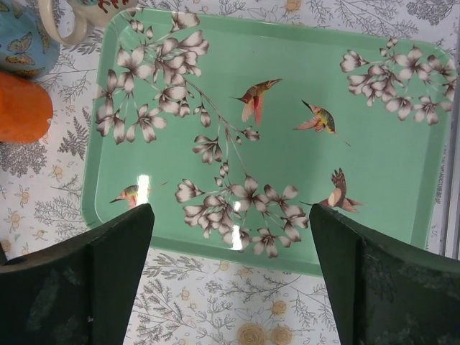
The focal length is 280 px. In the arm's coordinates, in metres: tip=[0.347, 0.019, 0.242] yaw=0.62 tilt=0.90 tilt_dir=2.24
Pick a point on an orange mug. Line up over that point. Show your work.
Orange mug: pixel (26, 106)
Going straight down, the gripper lands at: (243, 195)
Gap right in the image ≈ -0.268 m
Gap up in the image ≈ 0.115 m
Image right, in the arm's axes = (cos(yaw), sin(yaw)) = (cos(0.62), sin(0.62)) = (0.814, 0.581)
Image up, in the arm's axes = (-sin(yaw), cos(yaw)) = (-0.581, 0.814)
Move = gap right × image right + gap up × image up = -0.268 × (0.814, 0.581) + 0.115 × (-0.581, 0.814) = (-0.285, -0.062) m
Goal = tip + move = (0.347, 0.019) + (-0.285, -0.062) = (0.062, -0.043) m
Length of the move = √((-0.285)² + (-0.062)²) = 0.292 m
Lined up before the move (within 0.02 m)? 0.292 ≥ 0.02, so no
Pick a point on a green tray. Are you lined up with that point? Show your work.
Green tray: pixel (240, 177)
Going straight down, the gripper lands at: (243, 195)
Gap right in the image ≈ -0.004 m
Gap up in the image ≈ 0.022 m
Image right, in the arm's axes = (cos(yaw), sin(yaw)) = (cos(0.62), sin(0.62)) = (0.814, 0.581)
Image up, in the arm's axes = (-sin(yaw), cos(yaw)) = (-0.581, 0.814)
Move = gap right × image right + gap up × image up = -0.004 × (0.814, 0.581) + 0.022 × (-0.581, 0.814) = (-0.016, 0.016) m
Goal = tip + move = (0.347, 0.019) + (-0.016, 0.016) = (0.331, 0.035) m
Length of the move = √((-0.016)² + 0.016²) = 0.023 m
Lined up (within 0.02 m)? 0.023 ≥ 0.02, so no
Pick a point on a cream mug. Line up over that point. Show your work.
Cream mug: pixel (95, 12)
Going straight down, the gripper lands at: (243, 195)
Gap right in the image ≈ -0.182 m
Gap up in the image ≈ 0.232 m
Image right, in the arm's axes = (cos(yaw), sin(yaw)) = (cos(0.62), sin(0.62)) = (0.814, 0.581)
Image up, in the arm's axes = (-sin(yaw), cos(yaw)) = (-0.581, 0.814)
Move = gap right × image right + gap up × image up = -0.182 × (0.814, 0.581) + 0.232 × (-0.581, 0.814) = (-0.283, 0.083) m
Goal = tip + move = (0.347, 0.019) + (-0.283, 0.083) = (0.064, 0.102) m
Length of the move = √((-0.283)² + 0.083²) = 0.295 m
Lined up before the move (within 0.02 m)? 0.295 ≥ 0.02, so no
